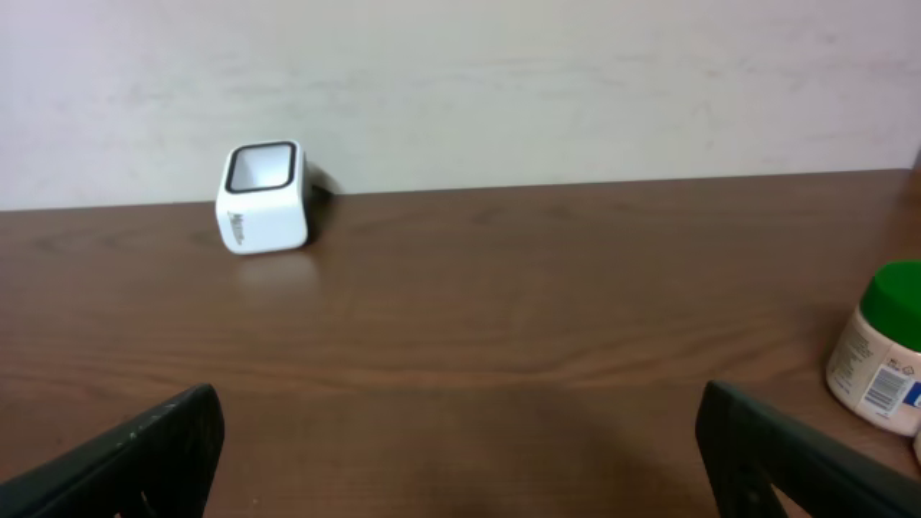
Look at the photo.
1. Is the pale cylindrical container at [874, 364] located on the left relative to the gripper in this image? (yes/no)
no
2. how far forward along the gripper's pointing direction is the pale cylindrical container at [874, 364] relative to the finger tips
5.6 inches
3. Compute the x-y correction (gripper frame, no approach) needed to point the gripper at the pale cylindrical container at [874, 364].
9.3 inches right and 3.7 inches down
